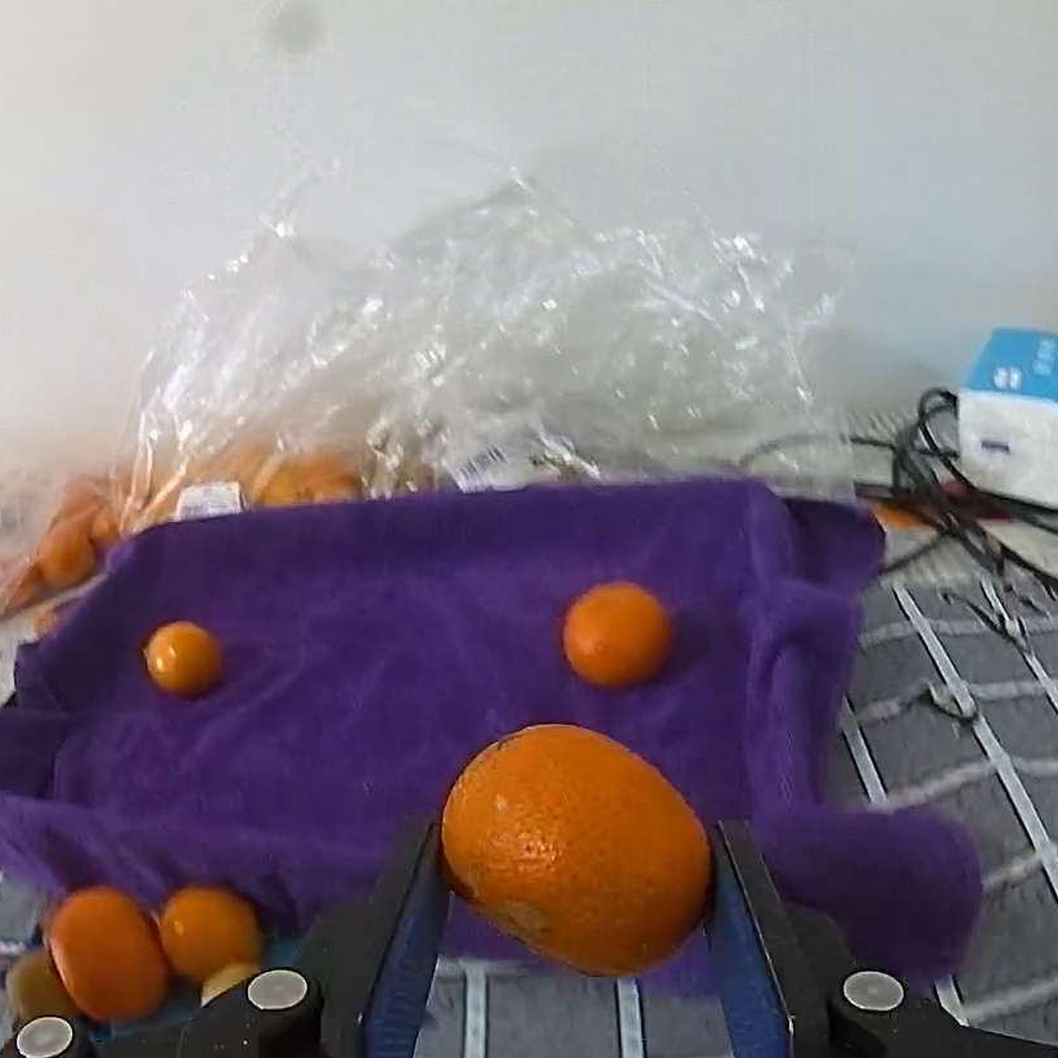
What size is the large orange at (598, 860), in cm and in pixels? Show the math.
Actual span ≈ 3.7 cm
Endpoints: (463, 773), (696, 924)
Apparent span = √((696 − 463)² + (924 − 773)²) = 278 px
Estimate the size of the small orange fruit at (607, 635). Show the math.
Actual span ≈ 3.9 cm
Endpoints: (563, 635), (672, 635)
Apparent span = 672 − 563 = 109 px
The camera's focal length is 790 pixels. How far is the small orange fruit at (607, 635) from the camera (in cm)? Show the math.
Depth = focal length × actual span ÷ apparent span = 790 × 3.9 ÷ 109 = 28.3 cm
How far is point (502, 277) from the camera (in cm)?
42.0
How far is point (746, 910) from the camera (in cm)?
8.8
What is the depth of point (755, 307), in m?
0.353
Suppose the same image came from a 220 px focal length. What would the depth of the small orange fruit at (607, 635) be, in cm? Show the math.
Depth = focal length × actual span ÷ apparent span = 220 × 3.9 ÷ 109 = 7.9 cm
